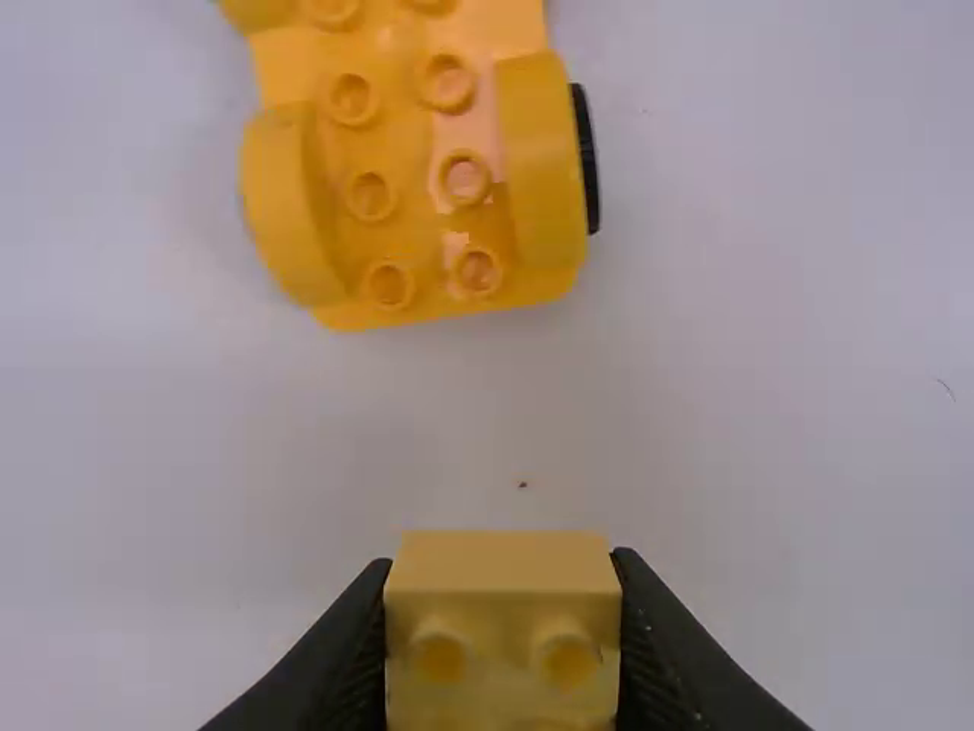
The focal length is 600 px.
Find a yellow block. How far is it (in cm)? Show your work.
Location: (414, 189)
Edges: (242, 169), (576, 134)
Apparent size = √((576 - 242)² + (169 - 134)²) = 336 px
Actual size ≈ 5.4 cm
Depth = focal length · actual size / apparent size = 600 · 5.4 / 336 = 9.6 cm
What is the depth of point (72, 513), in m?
0.15
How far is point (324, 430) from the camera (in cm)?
13.7
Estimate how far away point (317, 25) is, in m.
0.10
